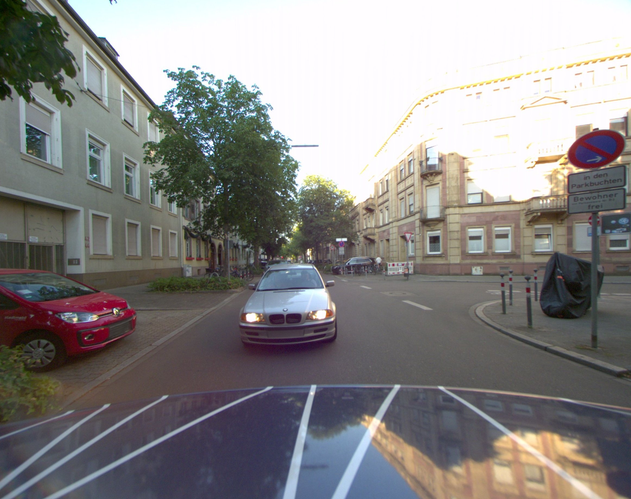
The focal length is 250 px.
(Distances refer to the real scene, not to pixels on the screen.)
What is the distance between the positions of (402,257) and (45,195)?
2398cm

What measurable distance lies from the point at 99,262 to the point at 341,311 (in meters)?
12.2

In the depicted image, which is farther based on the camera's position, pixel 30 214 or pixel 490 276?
pixel 490 276

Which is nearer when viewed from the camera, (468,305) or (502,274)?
(468,305)

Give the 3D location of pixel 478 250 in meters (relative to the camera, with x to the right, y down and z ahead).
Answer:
(12.02, 0.13, 18.20)

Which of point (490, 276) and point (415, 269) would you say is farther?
point (415, 269)

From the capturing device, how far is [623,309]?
724cm

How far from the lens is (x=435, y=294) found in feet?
35.3

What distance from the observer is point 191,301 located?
1001cm

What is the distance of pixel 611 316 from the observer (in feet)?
20.6

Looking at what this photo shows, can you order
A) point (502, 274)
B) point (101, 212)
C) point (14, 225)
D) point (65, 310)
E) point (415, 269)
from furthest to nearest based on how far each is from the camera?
point (415, 269) > point (502, 274) > point (101, 212) > point (14, 225) > point (65, 310)

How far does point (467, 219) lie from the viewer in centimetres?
1824

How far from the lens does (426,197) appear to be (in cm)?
1968

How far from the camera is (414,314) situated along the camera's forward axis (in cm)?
699

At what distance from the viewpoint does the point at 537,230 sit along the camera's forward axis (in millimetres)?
16989

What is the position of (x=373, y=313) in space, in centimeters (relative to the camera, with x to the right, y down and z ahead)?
(172, 190, 721)

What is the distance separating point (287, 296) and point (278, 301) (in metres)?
0.33

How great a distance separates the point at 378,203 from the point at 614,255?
63.0 feet

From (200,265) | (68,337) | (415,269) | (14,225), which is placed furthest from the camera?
(200,265)

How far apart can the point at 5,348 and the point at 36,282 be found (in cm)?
152

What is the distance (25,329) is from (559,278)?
1006 cm

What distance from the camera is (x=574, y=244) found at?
53.7 feet

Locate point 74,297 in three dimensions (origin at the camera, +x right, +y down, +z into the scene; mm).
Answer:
(-4642, 943, 4719)
